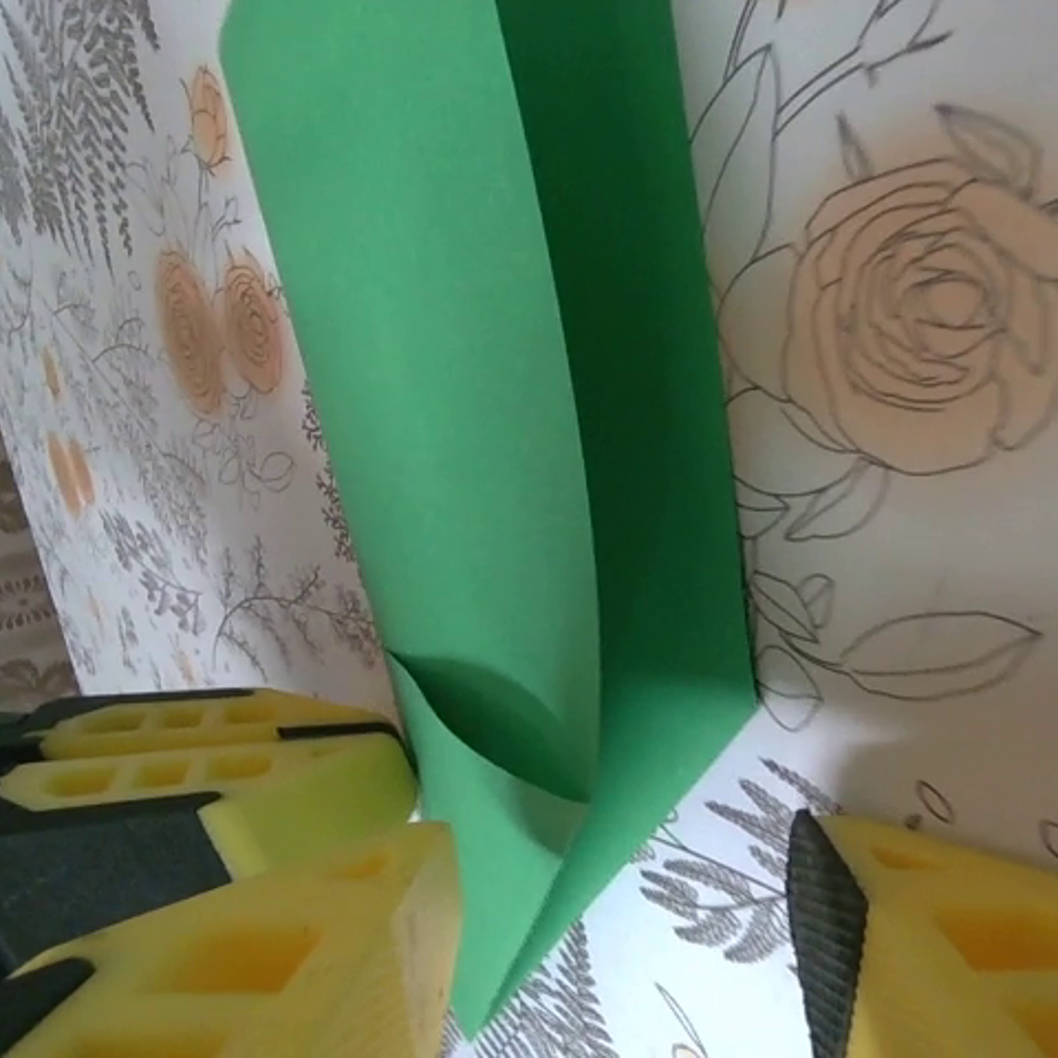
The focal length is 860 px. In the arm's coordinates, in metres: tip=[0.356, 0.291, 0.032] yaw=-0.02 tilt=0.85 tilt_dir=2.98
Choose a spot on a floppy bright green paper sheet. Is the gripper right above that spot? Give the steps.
Floppy bright green paper sheet: at (472, 164)
Going straight down, the gripper lands at: (740, 786)
Offset right in the picture ≈ -0.020 m
Offset up in the picture ≈ 0.071 m
Picture right, in the arm's axes = (cos(yaw), sin(yaw)) = (cos(-0.02), sin(-0.02)) = (1.000, -0.020)
Picture up, in the arm's axes = (-sin(yaw), cos(yaw)) = (0.020, 1.000)
Move = offset right * picture right + offset up * picture up = -0.020 * (1.000, -0.020) + 0.071 * (0.020, 1.000) = (-0.019, 0.071) m
Goal = tip + move = (0.356, 0.291) + (-0.019, 0.071) = (0.337, 0.362) m
Length of the move = sqrt((-0.019)^2 + 0.071^2) = 0.073 m
Lined up (within 0.02 m)? 0.073 >= 0.02, so no
